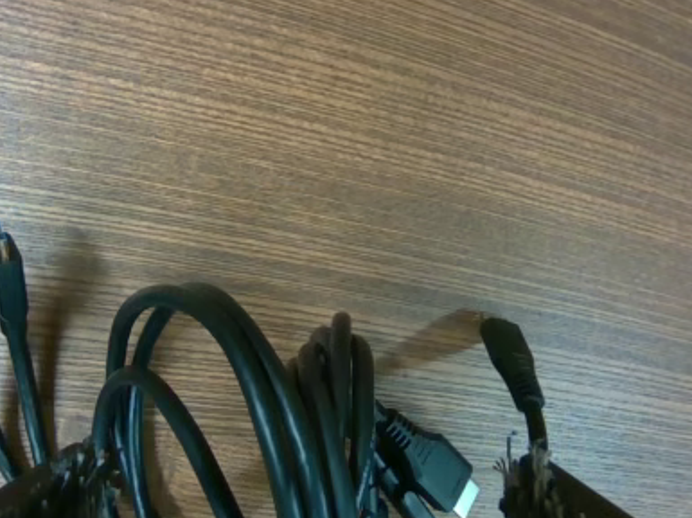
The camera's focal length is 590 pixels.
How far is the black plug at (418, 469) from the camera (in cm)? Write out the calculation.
True size ≈ 2.3 cm
Edge pixels: (406, 489), (440, 436)
Size in the image = √((440 − 406)² + (489 − 436)²) = 63 px
Distance from the camera = focal length × true size / size in the image = 590 × 2.3 / 63 = 21.5 cm
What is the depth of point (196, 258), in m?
0.20
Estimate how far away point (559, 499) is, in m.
0.08
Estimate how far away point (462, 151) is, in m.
0.23
